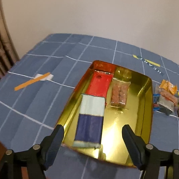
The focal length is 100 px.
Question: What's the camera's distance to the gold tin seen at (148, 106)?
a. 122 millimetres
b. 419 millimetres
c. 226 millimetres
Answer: c. 226 millimetres

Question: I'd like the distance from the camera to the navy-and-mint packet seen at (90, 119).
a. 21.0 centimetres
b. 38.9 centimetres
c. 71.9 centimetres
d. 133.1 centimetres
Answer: a. 21.0 centimetres

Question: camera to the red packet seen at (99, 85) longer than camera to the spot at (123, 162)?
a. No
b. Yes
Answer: b. Yes

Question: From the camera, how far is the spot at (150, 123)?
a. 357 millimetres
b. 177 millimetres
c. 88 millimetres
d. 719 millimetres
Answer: b. 177 millimetres

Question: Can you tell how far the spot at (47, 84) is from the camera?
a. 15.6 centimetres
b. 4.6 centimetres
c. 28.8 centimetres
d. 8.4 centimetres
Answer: c. 28.8 centimetres

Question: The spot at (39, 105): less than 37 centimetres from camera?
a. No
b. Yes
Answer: b. Yes

